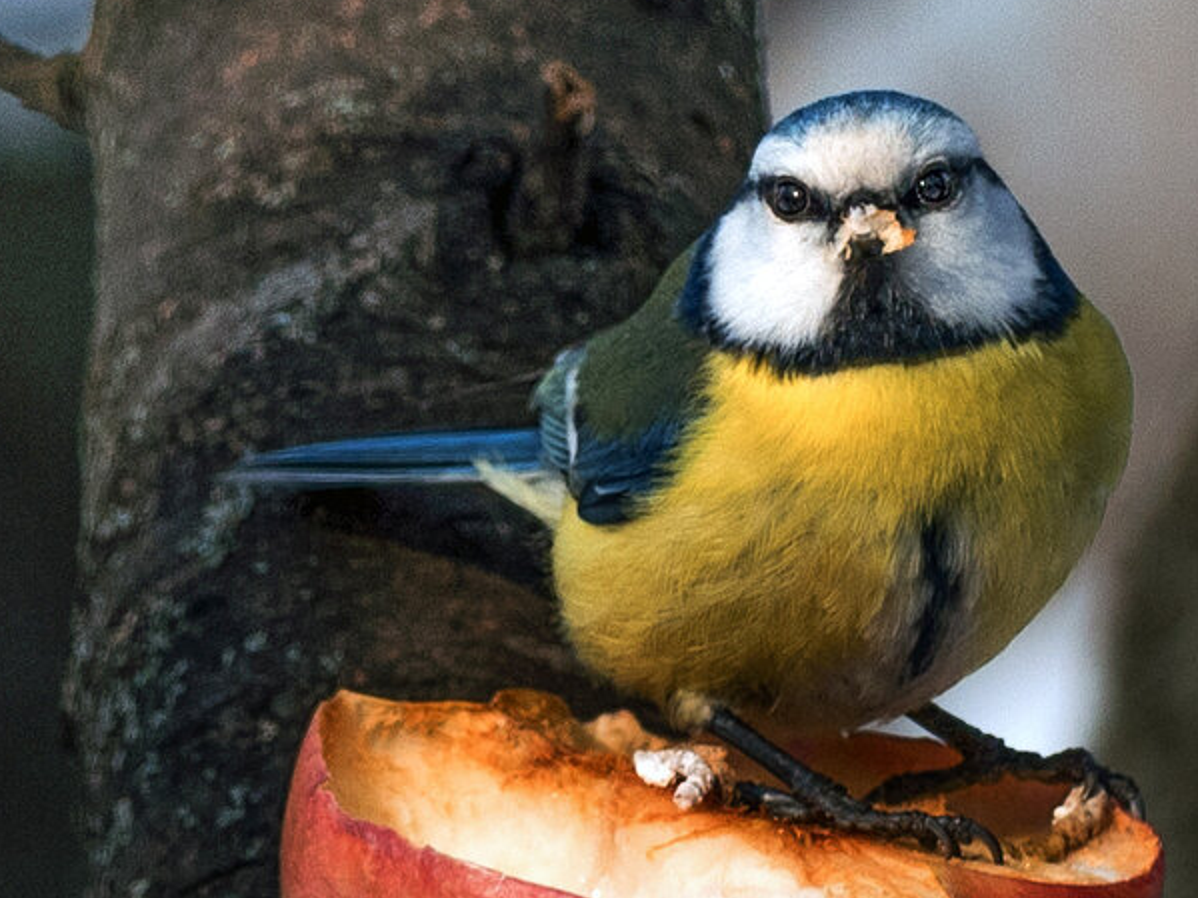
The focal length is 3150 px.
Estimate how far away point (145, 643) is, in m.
0.294
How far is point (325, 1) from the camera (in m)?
0.325
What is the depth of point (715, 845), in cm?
25.7
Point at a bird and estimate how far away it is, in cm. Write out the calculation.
Position in the image: (815, 459)
Endpoints: (591, 667), (1039, 235)
Size in pixels = √((1039 - 591)² + (667 - 235)²) = 622 px
Physical size ≈ 5.8 cm
Distance from the camera = focal length · physical size / size in pixels = 3150 · 5.8 / 622 = 29.4 cm
